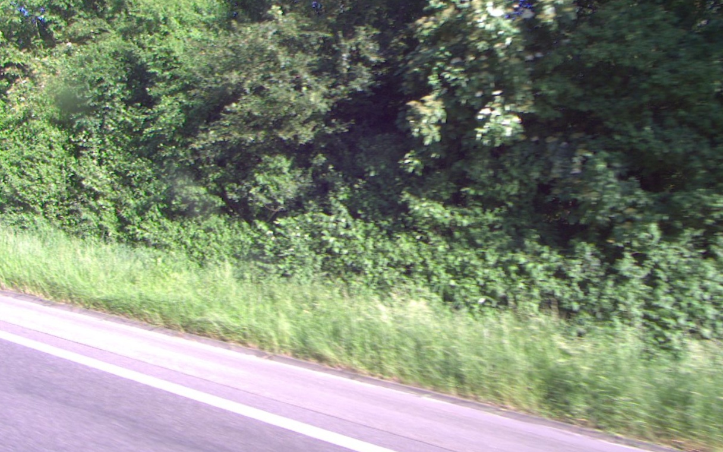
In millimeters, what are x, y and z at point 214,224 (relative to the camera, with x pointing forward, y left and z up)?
(15063, 3848, 28)

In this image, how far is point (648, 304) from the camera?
32.8 ft

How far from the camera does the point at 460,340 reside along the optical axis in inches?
338

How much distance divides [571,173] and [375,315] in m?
4.46

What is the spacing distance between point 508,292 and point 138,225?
1079 cm

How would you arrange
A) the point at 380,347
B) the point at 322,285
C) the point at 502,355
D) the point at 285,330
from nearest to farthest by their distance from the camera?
the point at 502,355
the point at 380,347
the point at 285,330
the point at 322,285

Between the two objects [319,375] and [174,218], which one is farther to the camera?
[174,218]

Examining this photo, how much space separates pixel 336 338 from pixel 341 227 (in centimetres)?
409

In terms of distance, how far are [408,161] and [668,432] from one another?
26.3ft

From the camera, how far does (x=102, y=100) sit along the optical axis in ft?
60.9

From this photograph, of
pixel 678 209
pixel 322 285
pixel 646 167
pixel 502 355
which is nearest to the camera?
pixel 502 355

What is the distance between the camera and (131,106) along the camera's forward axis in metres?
18.3

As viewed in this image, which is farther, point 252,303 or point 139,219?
point 139,219

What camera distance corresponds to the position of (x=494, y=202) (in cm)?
1200

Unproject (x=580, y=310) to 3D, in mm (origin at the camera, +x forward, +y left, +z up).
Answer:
(10439, -3798, -1429)

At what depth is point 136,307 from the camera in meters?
10.9

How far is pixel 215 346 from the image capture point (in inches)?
387

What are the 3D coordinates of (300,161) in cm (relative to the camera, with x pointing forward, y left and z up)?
(1484, 155, 155)

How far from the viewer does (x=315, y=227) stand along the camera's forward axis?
13.3 meters

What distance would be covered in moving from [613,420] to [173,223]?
14.8 meters

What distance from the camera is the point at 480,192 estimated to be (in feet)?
38.6

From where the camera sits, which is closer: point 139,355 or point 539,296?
point 139,355

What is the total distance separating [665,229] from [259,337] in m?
7.54
